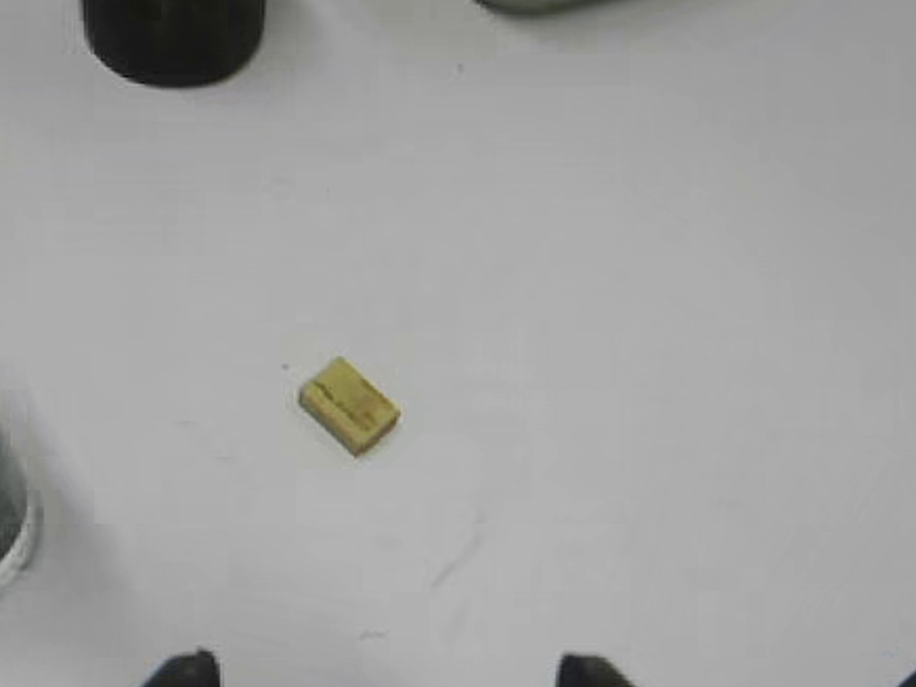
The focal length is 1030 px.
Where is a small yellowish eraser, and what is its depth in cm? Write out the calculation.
Location: (346, 405)
Opposite edges: (316, 374), (380, 438)
Size in pixels = √((380 - 316)² + (438 - 374)²) = 91 px
Real size ≈ 3.2 cm
Distance from the camera = focal length × real size / size in pixels = 1030 × 3.2 / 91 = 36.2 cm
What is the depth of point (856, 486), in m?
0.39
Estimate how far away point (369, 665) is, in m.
0.34
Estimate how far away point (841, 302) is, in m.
0.42
